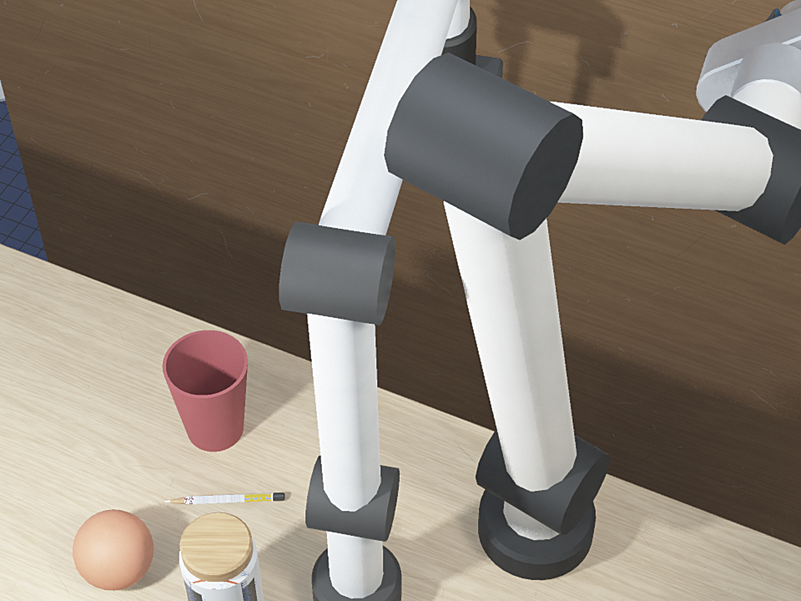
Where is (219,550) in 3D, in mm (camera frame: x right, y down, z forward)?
(-140, 193, 1253)

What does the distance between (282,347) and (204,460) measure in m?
0.671

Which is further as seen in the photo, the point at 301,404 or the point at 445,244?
the point at 445,244

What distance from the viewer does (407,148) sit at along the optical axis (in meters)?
0.874

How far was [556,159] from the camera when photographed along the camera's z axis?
875 millimetres

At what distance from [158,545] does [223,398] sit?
139 millimetres

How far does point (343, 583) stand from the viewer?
51.26 inches

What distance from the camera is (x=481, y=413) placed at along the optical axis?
2016 mm

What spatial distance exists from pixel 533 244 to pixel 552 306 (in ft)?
0.326

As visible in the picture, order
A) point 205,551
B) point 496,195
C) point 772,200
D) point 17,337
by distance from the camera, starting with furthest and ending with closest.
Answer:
point 17,337
point 205,551
point 772,200
point 496,195

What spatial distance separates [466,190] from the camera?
864 millimetres

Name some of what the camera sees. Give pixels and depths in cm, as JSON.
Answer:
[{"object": "pencil", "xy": [229, 498], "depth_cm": 140.8}, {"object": "ball", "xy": [113, 549], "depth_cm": 131.3}]

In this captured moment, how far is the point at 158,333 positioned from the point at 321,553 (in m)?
0.305

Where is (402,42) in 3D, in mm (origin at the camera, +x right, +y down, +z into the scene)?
(1, -182, 1141)

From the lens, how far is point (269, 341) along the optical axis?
2.110 m

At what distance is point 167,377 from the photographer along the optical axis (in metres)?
1.377

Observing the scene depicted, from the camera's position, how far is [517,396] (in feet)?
3.679

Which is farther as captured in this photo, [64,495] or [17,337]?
[17,337]
